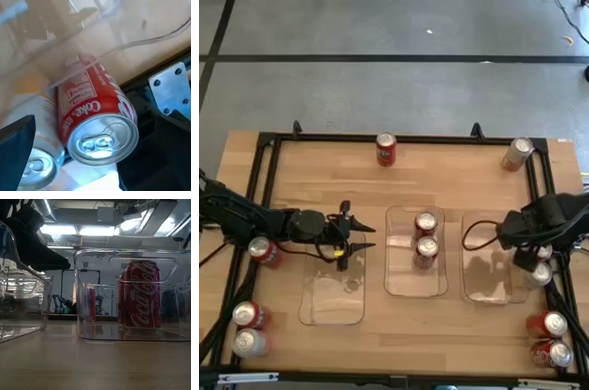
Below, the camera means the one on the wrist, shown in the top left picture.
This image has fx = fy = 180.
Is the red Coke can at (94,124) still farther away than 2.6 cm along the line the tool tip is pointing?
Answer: no
